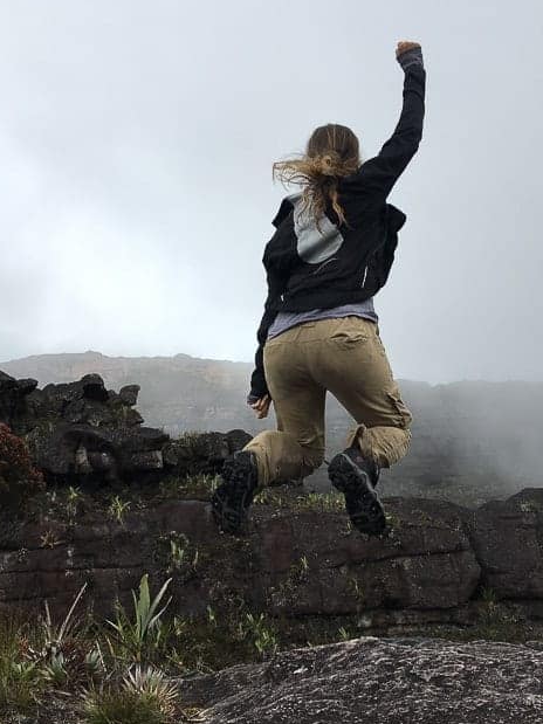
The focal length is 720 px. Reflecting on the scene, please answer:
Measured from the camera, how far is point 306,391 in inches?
165

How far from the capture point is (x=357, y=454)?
3.87m

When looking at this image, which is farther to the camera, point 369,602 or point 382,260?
point 369,602

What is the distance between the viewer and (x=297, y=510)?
13.9 meters

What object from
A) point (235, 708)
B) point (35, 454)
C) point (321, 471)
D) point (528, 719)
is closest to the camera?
point (528, 719)

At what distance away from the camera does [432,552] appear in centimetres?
1404

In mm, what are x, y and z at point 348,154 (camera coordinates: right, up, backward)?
(442, 1189, -4186)

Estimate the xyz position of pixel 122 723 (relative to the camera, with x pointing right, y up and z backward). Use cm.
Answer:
(-69, -168, -333)

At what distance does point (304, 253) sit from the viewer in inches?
161

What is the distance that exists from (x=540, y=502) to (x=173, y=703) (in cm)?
2242

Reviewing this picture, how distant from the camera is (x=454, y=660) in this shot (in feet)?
12.2

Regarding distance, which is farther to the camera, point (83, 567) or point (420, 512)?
point (420, 512)

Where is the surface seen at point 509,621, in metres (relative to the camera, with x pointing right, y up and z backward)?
(4.73, -5.15, -14.14)

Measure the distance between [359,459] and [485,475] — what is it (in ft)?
207

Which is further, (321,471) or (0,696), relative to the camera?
(321,471)

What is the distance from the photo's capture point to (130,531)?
43.5 ft

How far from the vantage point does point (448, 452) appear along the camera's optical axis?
72.9 meters

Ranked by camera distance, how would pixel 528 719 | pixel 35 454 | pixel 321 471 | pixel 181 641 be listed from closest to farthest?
pixel 528 719 → pixel 181 641 → pixel 35 454 → pixel 321 471

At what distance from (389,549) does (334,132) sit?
35.5 ft

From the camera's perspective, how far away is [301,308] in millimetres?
3999

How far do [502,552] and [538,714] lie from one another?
41.1 feet

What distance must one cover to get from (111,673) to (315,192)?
3.10m

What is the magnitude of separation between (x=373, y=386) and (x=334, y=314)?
0.45 meters
